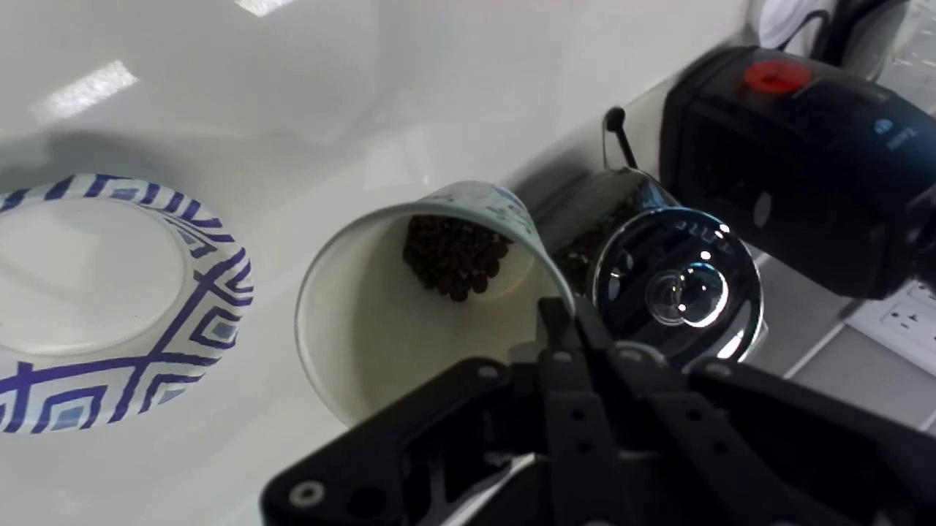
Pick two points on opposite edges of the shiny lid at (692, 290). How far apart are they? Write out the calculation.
Actual span ≈ 12.1 cm
Edge pixels: (602, 249), (761, 322)
Span in the image = √((761 − 602)² + (322 − 249)²) = 175 px
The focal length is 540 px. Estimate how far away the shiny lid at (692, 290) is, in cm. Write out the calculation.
Depth = focal length × actual span ÷ span in the image = 540 × 12.1 ÷ 175 = 37.3 cm
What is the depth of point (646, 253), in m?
0.37
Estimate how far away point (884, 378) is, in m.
0.48
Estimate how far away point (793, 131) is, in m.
0.42
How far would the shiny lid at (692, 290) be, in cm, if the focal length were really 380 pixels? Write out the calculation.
Depth = focal length × actual span ÷ span in the image = 380 × 12.1 ÷ 175 = 26.3 cm
